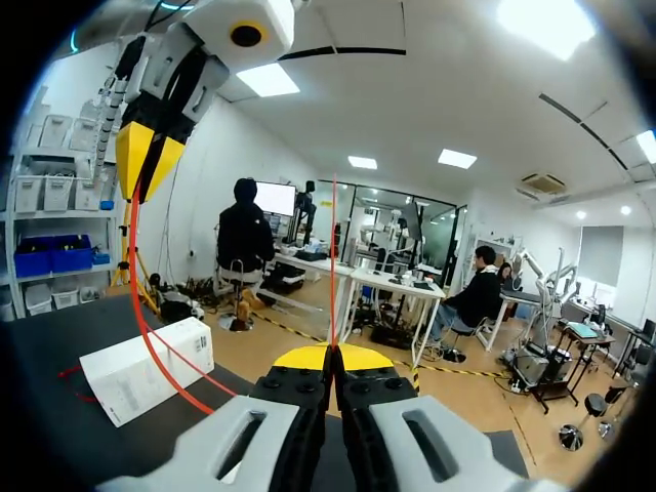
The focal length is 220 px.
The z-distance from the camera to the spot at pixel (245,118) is 2.74 metres.
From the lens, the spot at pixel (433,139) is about 2.60 metres away.
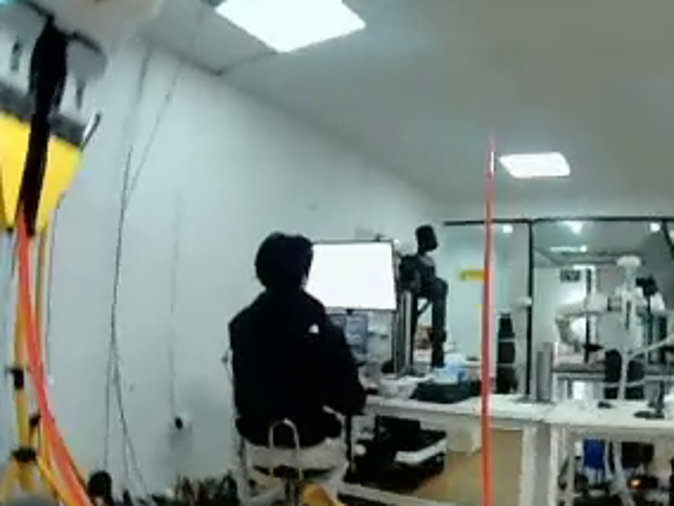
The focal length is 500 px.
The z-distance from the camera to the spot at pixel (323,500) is 1.81 metres.
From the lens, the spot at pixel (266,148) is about 3.66 metres away.
